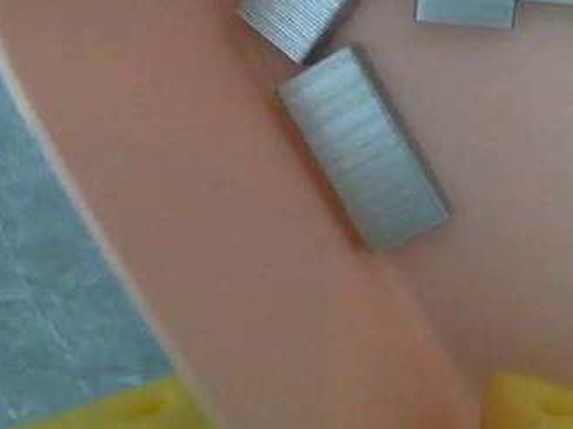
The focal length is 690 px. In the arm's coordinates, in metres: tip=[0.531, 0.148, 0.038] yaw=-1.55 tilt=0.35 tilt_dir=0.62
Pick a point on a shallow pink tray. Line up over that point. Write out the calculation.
Shallow pink tray: at (536, 123)
Where the gripper would land: (352, 404)
Offset right in the image ≈ 0.024 m
Offset up in the image ≈ 0.038 m
Image right, in the arm's axes = (cos(yaw), sin(yaw)) = (cos(-1.55), sin(-1.55)) = (0.021, -1.000)
Image up, in the arm's axes = (-sin(yaw), cos(yaw)) = (1.000, 0.021)
Move = offset right × image right + offset up × image up = 0.024 × (0.021, -1.000) + 0.038 × (1.000, 0.021) = (0.039, -0.023) m
Goal = tip + move = (0.531, 0.148) + (0.039, -0.023) = (0.570, 0.125) m
Length of the move = √(0.039² + (-0.023)²) = 0.045 m
Already lined up (within 0.02 m)? 0.045 ≥ 0.02, so no
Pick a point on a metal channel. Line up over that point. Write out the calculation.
Metal channel: at (336, 102)
Where the gripper would land: (352, 404)
Offset right in the image ≈ -0.004 m
Offset up in the image ≈ 0.040 m
Image right, in the arm's axes = (cos(yaw), sin(yaw)) = (cos(-1.55), sin(-1.55)) = (0.021, -1.000)
Image up, in the arm's axes = (-sin(yaw), cos(yaw)) = (1.000, 0.021)
Move = offset right × image right + offset up × image up = -0.004 × (0.021, -1.000) + 0.040 × (1.000, 0.021) = (0.040, 0.005) m
Goal = tip + move = (0.531, 0.148) + (0.040, 0.005) = (0.571, 0.153) m
Length of the move = √(0.040² + 0.005²) = 0.040 m
Already lined up (within 0.02 m)? 0.040 ≥ 0.02, so no
